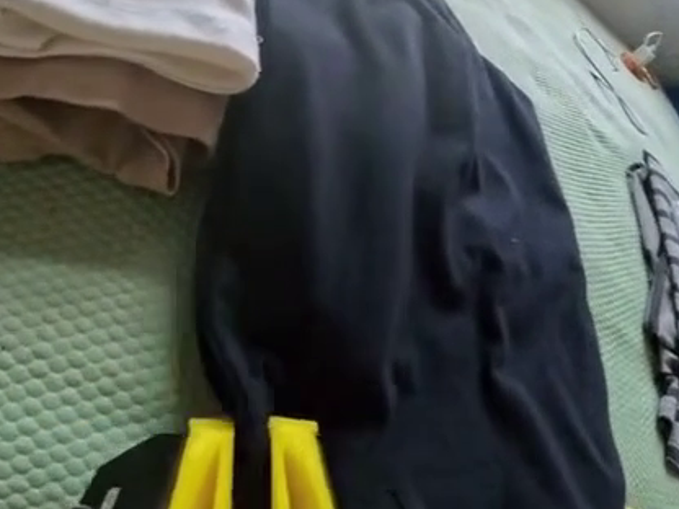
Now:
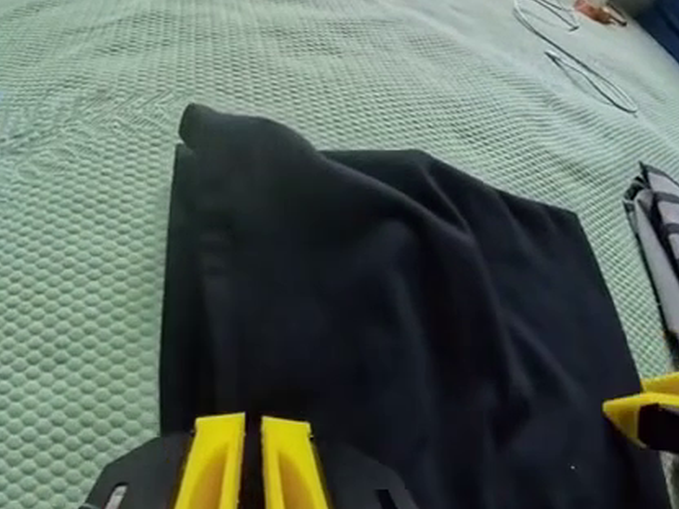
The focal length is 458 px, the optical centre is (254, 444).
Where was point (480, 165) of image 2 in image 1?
[542, 99]
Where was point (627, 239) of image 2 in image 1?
[623, 190]
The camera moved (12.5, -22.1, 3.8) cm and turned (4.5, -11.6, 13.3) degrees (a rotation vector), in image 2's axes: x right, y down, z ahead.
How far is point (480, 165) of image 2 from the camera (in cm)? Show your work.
Same point in image 1: (542, 99)
Lens distortion: too large to triangulate
Depth ≈ 30.9 cm
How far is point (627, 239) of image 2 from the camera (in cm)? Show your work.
Same point in image 1: (623, 190)
Lens distortion: too large to triangulate
Depth ≈ 32.1 cm
